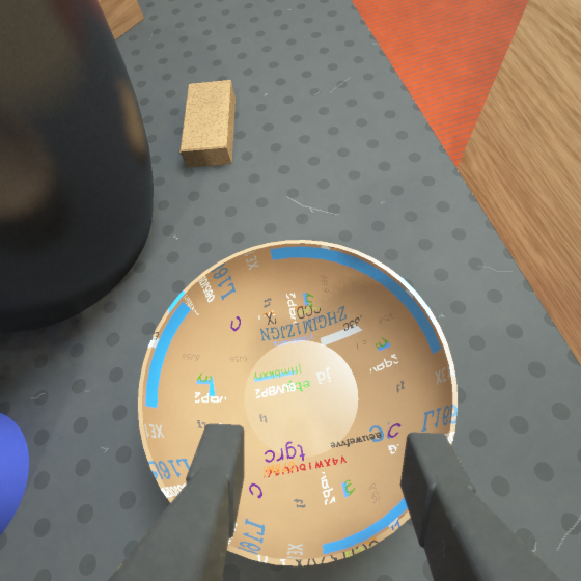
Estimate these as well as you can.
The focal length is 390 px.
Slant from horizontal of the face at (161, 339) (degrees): 80
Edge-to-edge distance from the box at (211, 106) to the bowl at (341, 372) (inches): 3.9
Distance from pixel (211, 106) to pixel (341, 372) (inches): 7.4
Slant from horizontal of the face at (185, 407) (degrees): 56
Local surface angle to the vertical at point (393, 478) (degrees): 31
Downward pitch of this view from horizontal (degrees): 65
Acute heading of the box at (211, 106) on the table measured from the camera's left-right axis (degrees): 89
